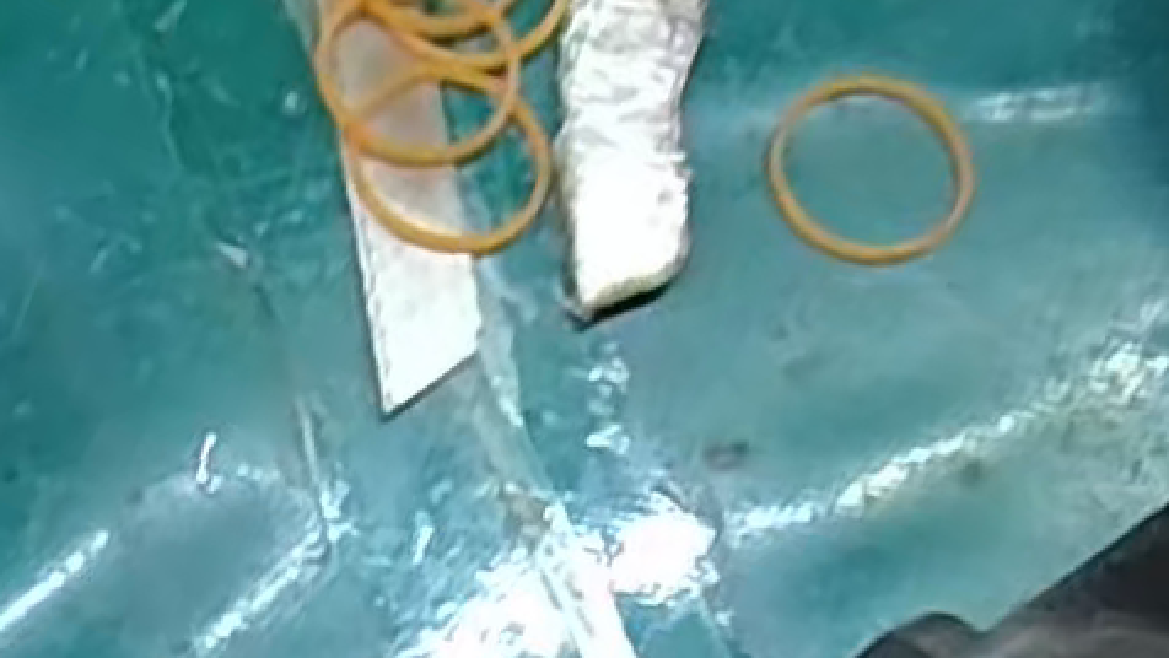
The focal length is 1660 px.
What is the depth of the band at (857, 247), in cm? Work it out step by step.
Opposite edges: (765, 169), (976, 171)
Real size ≈ 3.4 cm
Size in pixels = √((976 - 765)² + (171 - 169)²) = 211 px
Depth = focal length × real size / size in pixels = 1660 × 3.4 / 211 = 26.7 cm
